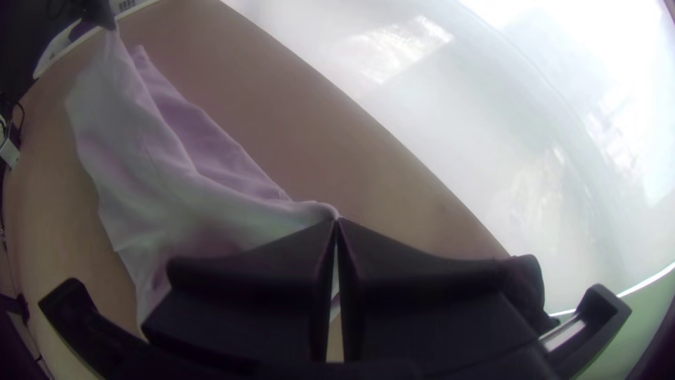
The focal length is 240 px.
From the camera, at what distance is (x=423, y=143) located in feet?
1.477

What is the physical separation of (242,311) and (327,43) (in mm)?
542

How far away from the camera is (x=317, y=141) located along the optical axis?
1.087 ft

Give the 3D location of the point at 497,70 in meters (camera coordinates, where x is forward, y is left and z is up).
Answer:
(0.295, -0.246, 0.140)

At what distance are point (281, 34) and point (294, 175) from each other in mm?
462

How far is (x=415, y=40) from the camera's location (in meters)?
0.364

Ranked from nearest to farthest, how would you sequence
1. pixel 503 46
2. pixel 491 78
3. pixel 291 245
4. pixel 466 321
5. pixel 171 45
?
pixel 466 321 → pixel 291 245 → pixel 503 46 → pixel 491 78 → pixel 171 45

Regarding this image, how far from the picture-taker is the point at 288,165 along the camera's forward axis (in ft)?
0.991

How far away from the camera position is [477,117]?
0.363 metres

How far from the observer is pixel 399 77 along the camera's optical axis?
0.430 meters

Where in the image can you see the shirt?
[162,182]

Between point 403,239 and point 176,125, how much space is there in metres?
0.327

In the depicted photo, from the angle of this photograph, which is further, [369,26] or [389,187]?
[369,26]

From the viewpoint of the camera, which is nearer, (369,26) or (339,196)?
(339,196)

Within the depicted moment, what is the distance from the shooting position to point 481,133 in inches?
14.57

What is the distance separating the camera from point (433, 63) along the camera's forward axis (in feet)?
1.206

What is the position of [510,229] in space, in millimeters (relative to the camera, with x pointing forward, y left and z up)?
(379, -343, -135)

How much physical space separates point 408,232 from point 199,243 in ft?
0.816
